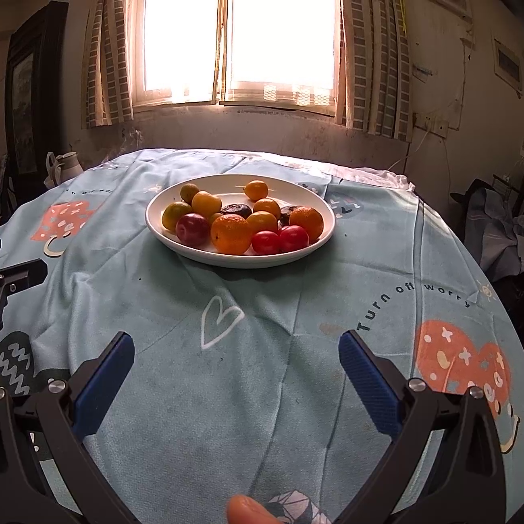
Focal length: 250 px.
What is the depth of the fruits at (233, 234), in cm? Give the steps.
Physical size ≈ 4.5 cm
Endpoints: (210, 234), (252, 234)
Apparent size = 252 − 210 = 42 px
Depth = focal length × physical size / apparent size = 250 × 4.5 / 42 = 26.8 cm
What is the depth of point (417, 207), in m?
0.382
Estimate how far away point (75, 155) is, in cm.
86.5
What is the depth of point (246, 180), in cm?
42.2
